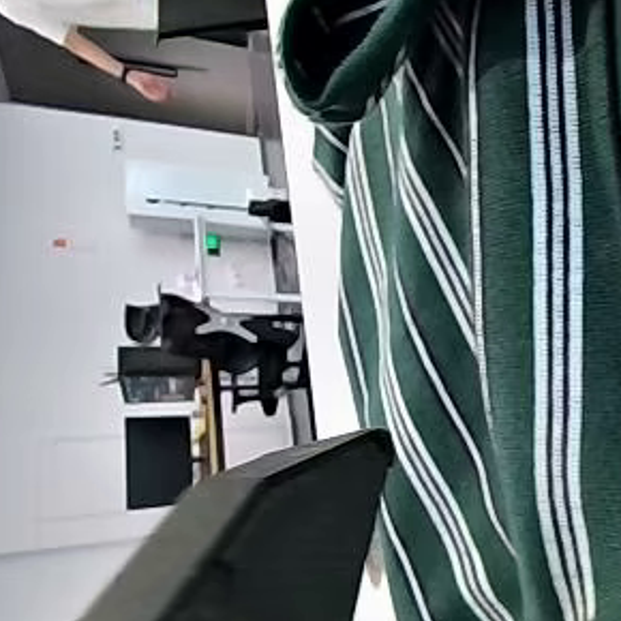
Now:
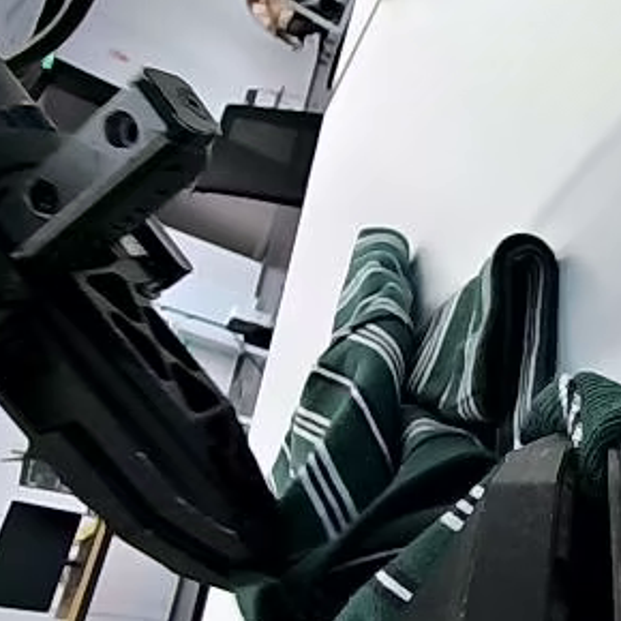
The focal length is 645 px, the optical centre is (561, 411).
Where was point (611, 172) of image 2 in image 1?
out of view
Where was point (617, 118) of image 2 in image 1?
out of view
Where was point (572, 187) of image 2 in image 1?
out of view
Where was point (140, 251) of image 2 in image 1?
out of view
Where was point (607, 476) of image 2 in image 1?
on the gripper
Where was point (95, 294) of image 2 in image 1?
out of view
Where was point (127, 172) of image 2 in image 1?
out of view
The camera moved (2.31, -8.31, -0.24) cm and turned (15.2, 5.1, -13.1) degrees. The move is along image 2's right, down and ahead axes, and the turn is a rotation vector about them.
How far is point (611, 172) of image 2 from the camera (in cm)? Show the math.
Same point in image 1: out of view, so can't triangulate
Depth by eye ≈ 21.2 cm
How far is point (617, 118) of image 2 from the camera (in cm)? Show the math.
Same point in image 1: out of view, so can't triangulate
Depth by eye ≈ 21.9 cm
